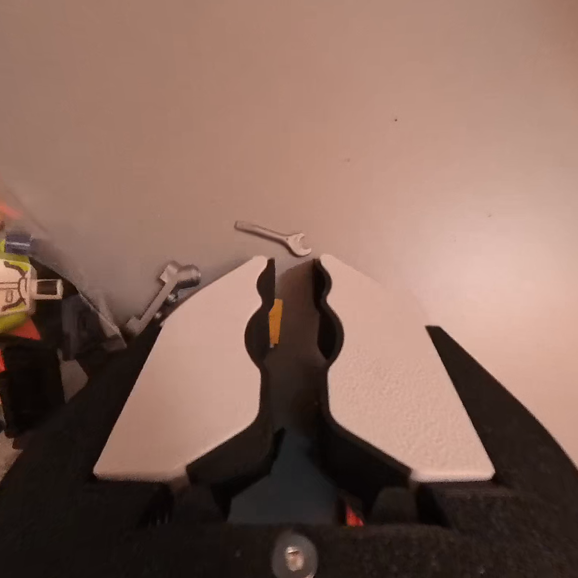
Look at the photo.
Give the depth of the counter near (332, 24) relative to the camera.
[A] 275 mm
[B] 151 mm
B
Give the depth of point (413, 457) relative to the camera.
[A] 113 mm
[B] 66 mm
B
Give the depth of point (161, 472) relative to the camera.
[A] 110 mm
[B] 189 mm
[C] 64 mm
C
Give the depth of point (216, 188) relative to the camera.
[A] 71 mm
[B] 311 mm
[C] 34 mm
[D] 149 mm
D
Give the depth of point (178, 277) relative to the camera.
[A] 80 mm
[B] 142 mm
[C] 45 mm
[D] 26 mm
B
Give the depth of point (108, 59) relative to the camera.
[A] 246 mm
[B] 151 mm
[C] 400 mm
B
